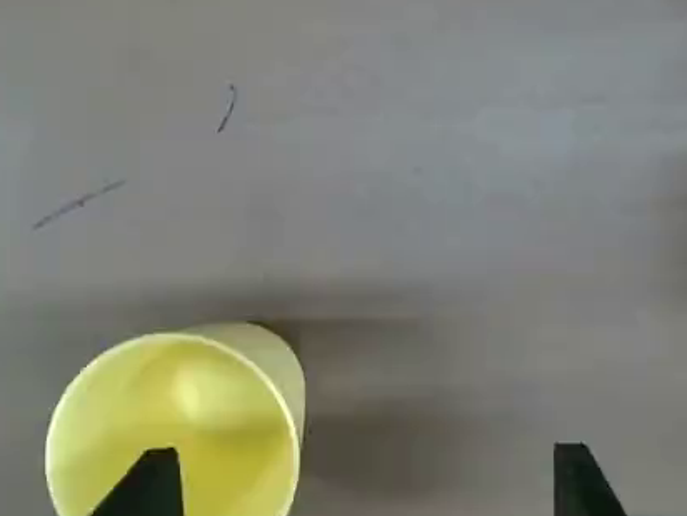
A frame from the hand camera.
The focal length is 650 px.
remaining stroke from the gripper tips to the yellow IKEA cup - 10 cm
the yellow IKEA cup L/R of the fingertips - Left
